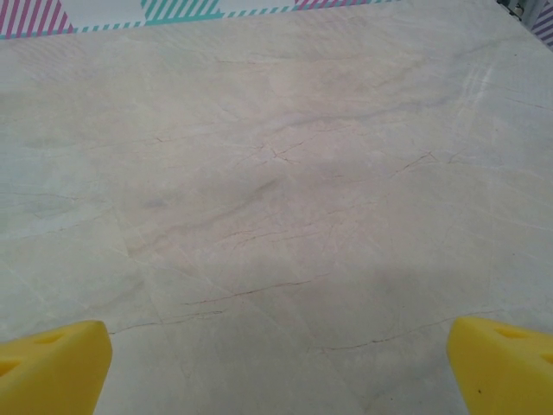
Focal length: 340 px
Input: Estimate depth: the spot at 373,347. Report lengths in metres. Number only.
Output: 0.149
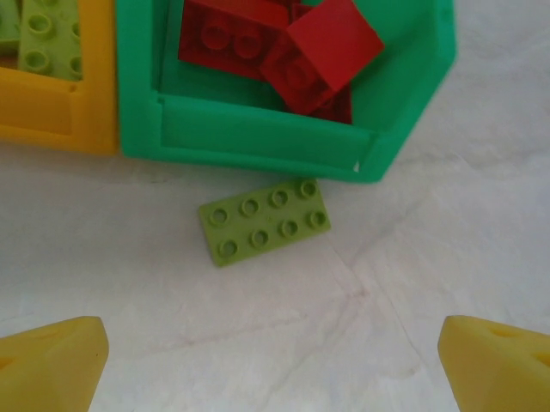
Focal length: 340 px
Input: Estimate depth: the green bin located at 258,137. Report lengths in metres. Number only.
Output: 0.140
